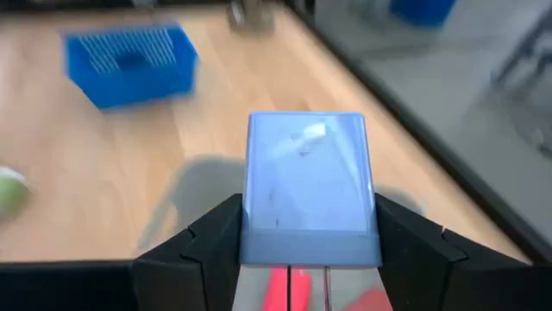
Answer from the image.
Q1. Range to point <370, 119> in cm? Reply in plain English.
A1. Approximately 41.6 cm.

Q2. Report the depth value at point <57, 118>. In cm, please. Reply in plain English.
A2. About 35.0 cm from the camera.

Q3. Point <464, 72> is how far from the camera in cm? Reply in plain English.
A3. About 228.8 cm.

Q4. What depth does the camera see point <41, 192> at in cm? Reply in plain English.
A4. About 28.1 cm.

